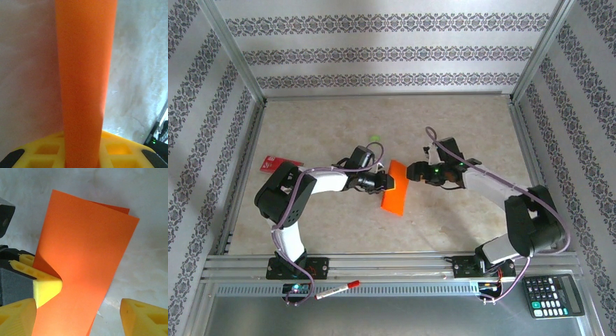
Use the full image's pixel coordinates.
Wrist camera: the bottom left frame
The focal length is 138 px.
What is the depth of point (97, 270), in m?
0.151
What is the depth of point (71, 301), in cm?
16.5
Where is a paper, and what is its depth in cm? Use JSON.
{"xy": [88, 255], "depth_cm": 14.7}
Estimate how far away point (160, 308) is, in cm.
7.4
